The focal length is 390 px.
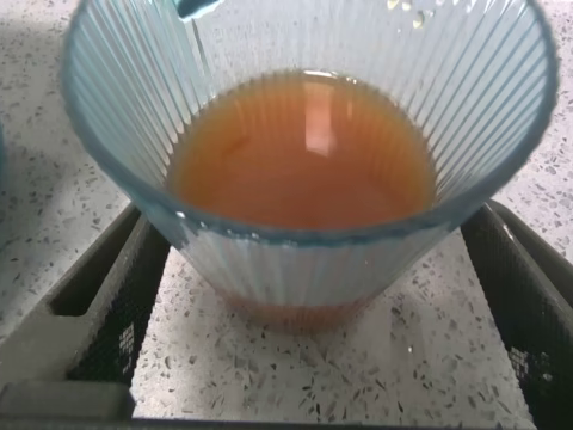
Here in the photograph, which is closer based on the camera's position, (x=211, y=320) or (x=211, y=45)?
(x=211, y=45)

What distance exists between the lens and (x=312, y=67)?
123mm

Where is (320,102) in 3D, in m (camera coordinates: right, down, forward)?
(0.011, -0.036, 0.123)

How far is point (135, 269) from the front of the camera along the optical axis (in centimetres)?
9.1

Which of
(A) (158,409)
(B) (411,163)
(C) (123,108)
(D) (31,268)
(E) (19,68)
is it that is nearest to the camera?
(C) (123,108)

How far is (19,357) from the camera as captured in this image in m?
0.07

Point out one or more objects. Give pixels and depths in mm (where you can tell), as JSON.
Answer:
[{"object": "cup", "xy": [302, 275], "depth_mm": 64}, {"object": "liquid", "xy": [302, 149]}]

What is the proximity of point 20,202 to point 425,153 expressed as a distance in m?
0.17

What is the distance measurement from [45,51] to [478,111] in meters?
0.23

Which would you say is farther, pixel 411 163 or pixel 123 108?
pixel 411 163

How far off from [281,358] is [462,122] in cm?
10.1

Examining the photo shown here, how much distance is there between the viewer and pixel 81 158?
0.18 m

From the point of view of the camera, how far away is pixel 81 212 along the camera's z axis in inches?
6.76

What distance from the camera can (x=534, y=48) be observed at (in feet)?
0.22

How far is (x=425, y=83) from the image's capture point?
102 millimetres

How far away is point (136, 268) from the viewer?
92 millimetres

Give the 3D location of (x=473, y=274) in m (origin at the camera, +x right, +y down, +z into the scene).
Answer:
(0.077, 0.024, 0.158)

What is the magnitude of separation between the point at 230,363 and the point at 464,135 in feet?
0.36
